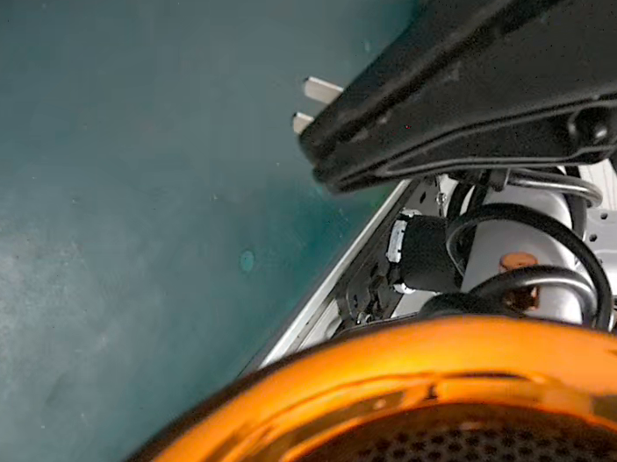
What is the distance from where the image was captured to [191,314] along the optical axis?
33.0 centimetres

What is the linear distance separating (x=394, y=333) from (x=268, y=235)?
11.54 inches

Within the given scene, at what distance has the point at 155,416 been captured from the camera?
0.313 meters

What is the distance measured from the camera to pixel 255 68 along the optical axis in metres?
0.357

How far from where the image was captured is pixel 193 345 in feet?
1.085

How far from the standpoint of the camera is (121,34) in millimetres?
287

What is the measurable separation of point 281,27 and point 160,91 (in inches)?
3.93

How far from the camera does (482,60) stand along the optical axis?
120 mm

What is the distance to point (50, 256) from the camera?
0.266 m

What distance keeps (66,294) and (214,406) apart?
206 mm

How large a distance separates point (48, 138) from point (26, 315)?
0.063m

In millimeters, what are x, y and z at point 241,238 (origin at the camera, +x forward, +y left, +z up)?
(355, 33, -5)

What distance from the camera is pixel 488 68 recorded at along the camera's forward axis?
0.391 feet

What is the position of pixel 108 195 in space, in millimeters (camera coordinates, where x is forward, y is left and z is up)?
(285, 78, 13)

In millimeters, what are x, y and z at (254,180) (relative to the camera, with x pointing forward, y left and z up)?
(363, 26, 26)

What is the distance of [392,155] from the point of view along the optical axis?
130mm

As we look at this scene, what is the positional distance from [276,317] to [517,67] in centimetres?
28.9
